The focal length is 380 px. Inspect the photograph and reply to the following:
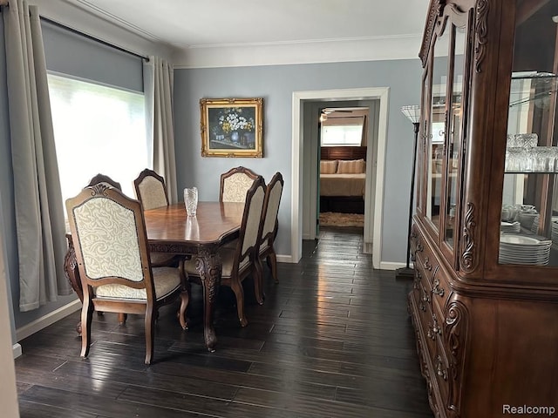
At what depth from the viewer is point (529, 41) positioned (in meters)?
1.31

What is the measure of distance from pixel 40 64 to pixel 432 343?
3058 mm

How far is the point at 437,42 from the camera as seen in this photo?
2072mm

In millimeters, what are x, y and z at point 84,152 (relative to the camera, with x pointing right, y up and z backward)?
(-1751, 505, -3373)

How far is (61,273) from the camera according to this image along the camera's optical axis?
2.83m

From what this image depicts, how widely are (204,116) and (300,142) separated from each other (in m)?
1.20

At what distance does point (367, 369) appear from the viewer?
7.45 feet

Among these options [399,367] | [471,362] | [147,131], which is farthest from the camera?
[147,131]

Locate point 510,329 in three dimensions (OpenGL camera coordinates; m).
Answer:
(0.82, -0.43, -1.32)

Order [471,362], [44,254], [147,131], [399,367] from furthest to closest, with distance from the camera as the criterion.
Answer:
[147,131]
[44,254]
[399,367]
[471,362]

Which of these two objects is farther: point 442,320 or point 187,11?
point 187,11

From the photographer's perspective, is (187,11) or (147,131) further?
(147,131)

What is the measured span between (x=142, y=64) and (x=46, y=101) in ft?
5.15

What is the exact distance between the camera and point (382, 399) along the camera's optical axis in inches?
78.9

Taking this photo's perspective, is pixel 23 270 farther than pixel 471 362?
Yes

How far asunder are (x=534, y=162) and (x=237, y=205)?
288 cm

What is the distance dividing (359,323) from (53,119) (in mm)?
2926

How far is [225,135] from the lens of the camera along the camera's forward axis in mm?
4488

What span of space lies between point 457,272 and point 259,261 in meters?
2.15

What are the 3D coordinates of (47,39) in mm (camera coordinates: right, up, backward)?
(-1771, 1298, -2873)

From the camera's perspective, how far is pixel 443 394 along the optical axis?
1539mm

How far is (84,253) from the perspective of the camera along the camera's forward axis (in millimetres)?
2254

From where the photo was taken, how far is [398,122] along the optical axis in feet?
13.1
